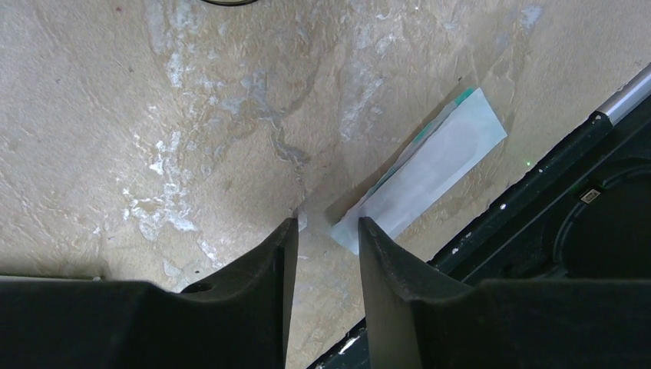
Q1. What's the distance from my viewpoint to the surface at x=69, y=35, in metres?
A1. Around 0.106 metres.

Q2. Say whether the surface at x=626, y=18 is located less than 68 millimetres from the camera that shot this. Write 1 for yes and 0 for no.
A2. 0

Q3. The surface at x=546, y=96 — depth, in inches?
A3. Around 5.8 inches.

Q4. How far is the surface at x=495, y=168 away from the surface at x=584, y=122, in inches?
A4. Around 1.9 inches.

